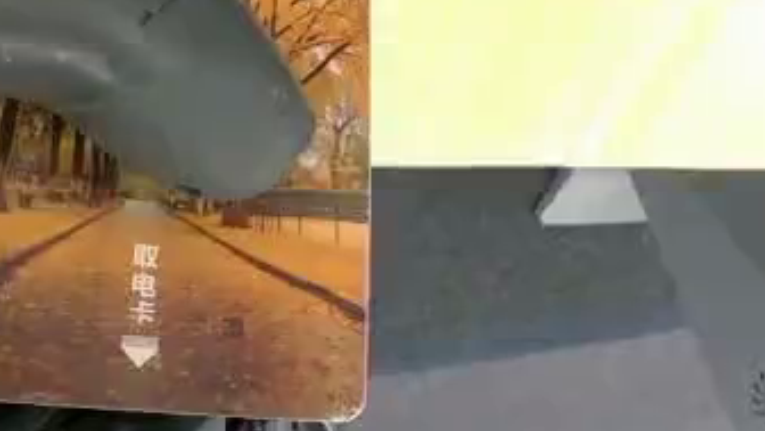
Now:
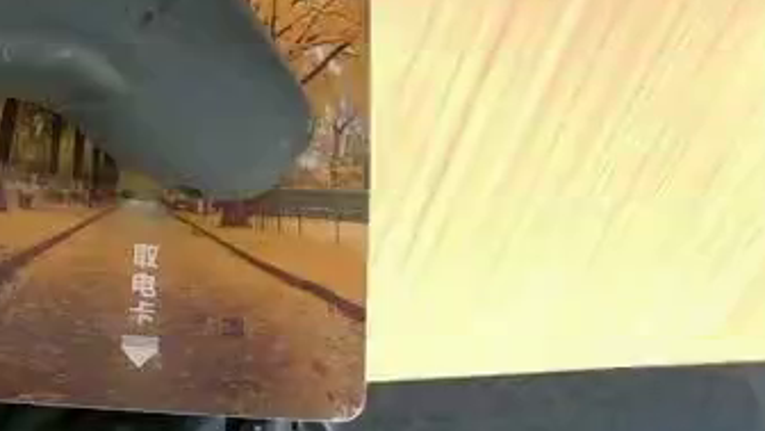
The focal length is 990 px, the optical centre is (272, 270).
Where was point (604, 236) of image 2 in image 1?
[512, 19]
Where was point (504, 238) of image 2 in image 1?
[417, 12]
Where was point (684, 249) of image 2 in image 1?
[587, 40]
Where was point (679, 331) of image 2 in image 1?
[584, 130]
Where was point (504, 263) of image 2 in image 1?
[418, 40]
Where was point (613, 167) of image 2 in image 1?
out of view
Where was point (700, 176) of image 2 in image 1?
out of view
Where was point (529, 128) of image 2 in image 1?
out of view
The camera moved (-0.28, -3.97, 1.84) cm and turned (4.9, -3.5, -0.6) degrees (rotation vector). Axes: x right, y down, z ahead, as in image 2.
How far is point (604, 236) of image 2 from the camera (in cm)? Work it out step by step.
In image 1: (512, 19)
Lens distortion: small
Without the rotation = (512, 19) rotated by (-4.9, 3.5, 0.6) degrees = (574, 107)
Shift in y = 107 - 236 = -129 px
Pixels from centre = 107 - 270 = -163 px
Depth = (focal length * move down - pixels from centre * move ahead) / shift = (990 * (-3.97) - (-163) * 1.84) / (-129) = (-3930.3 - (-299.92)) / (-129) = -3630.38 / (-129) = 28.1 cm
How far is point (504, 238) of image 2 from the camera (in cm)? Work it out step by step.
In image 1: (417, 12)
Lens distortion: small
Without the rotation = (417, 12) rotated by (-4.9, 3.5, 0.6) degrees = (478, 100)
Shift in y = 100 - 238 = -138 px
Pixels from centre = 100 - 270 = -170 px
Depth = (focal length * move down - pixels from centre * move ahead) / shift = (990 * (-3.97) - (-170) * 1.84) / (-138) = (-3930.3 - (-312.8)) / (-138) = -3617.5 / (-138) = 26.2 cm
